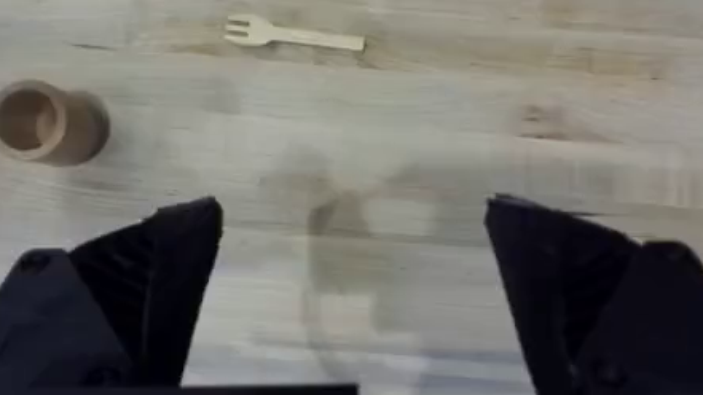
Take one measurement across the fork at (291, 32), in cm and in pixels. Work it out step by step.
Physical size ≈ 9.0 cm
Opposite edges: (225, 29), (335, 34)
Apparent size = √((335 − 225)² + (34 − 29)²) = 110 px
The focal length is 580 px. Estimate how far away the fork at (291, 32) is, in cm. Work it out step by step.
Distance = focal length × physical size ÷ apparent size = 580 × 9.0 ÷ 110 = 47.5 cm
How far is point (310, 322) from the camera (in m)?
0.464
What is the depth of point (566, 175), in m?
0.473
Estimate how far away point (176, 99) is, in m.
0.473
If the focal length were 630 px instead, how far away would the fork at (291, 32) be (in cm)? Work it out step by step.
Distance = focal length × physical size ÷ apparent size = 630 × 9.0 ÷ 110 = 51.5 cm
